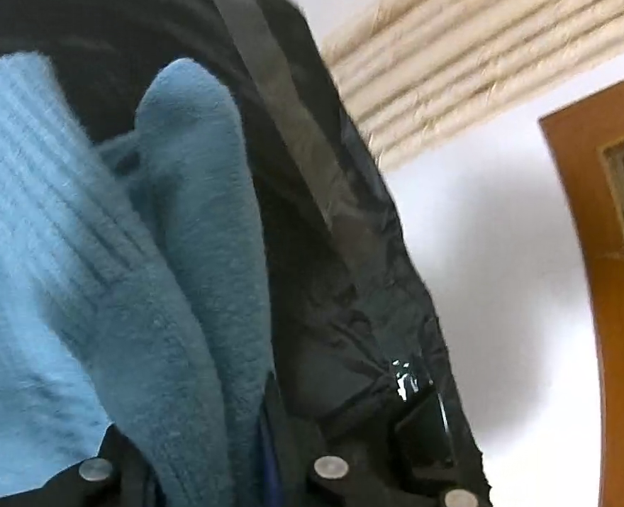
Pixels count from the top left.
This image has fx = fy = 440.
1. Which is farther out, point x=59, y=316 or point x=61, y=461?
point x=61, y=461
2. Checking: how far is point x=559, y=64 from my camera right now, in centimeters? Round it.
roughly 66 cm
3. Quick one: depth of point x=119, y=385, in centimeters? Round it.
roughly 8 cm
